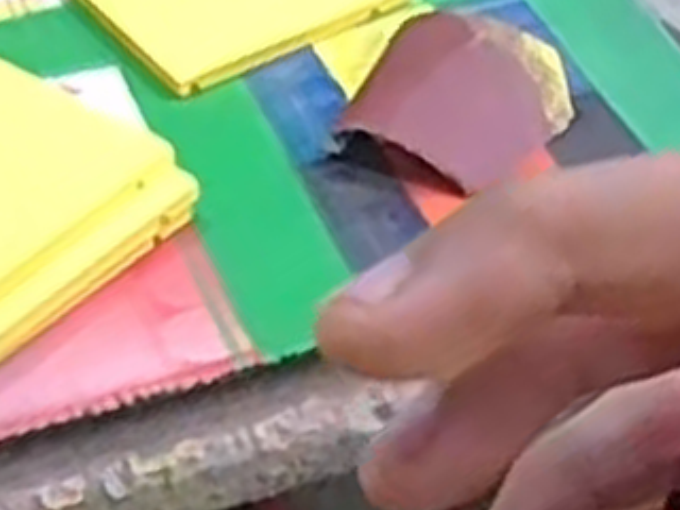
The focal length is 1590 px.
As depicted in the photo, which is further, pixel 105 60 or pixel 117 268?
pixel 105 60

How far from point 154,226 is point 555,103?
162 mm

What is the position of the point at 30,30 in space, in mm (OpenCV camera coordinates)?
(-124, -90, 637)

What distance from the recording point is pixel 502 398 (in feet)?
0.51

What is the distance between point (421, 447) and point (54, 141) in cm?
40.8

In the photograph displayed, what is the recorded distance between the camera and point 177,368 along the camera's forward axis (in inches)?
19.63

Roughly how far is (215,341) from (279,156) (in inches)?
3.78

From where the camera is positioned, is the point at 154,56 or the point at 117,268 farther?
the point at 154,56

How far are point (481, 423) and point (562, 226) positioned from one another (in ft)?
0.09

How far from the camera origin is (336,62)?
61.4 cm

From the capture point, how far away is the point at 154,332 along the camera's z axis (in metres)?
0.51

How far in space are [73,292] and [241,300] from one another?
55mm

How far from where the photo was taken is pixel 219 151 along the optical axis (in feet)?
1.90

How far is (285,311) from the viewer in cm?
51.4

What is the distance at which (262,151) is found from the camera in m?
0.58

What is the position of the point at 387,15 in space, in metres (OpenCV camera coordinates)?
(0.019, -0.096, 0.635)

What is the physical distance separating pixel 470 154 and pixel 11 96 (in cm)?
16.4

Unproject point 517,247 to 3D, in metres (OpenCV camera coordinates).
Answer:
(0.015, -0.001, 0.138)

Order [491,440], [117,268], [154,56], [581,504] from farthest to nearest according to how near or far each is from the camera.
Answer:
[154,56]
[117,268]
[581,504]
[491,440]

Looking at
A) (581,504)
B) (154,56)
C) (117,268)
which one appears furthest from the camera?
(154,56)

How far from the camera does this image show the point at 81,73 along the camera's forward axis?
2.009 feet

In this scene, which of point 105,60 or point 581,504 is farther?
point 105,60

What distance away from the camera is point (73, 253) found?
0.51 meters
